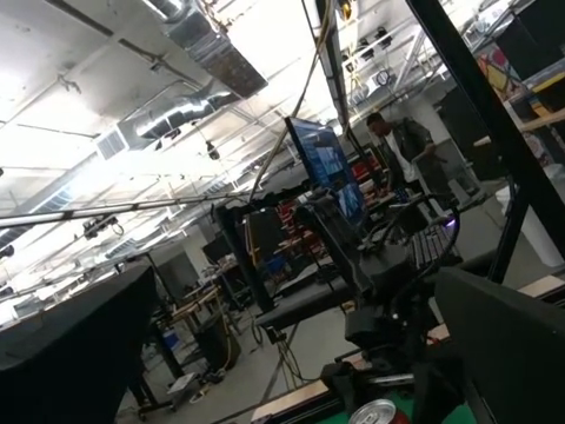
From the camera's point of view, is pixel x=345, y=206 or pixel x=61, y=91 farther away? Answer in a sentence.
From the camera's viewpoint, the farther of pixel x=61, y=91 and pixel x=345, y=206 is pixel x=61, y=91.

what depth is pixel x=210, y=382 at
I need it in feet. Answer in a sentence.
Seen from the camera, pixel x=210, y=382 lies at a depth of 13.7 feet.

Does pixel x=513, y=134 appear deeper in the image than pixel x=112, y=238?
Nope

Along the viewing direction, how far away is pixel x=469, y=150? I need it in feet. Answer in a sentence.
Pixel x=469, y=150 sits 13.1 feet from the camera.

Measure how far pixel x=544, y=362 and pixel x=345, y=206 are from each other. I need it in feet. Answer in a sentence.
The vector from pixel x=544, y=362 to pixel x=345, y=206 has a length of 3.9 feet.

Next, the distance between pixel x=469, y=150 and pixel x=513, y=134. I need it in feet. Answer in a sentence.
In the real scene, pixel x=469, y=150 and pixel x=513, y=134 are separated by 12.0 feet, point to point.

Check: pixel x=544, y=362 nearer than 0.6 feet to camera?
Yep

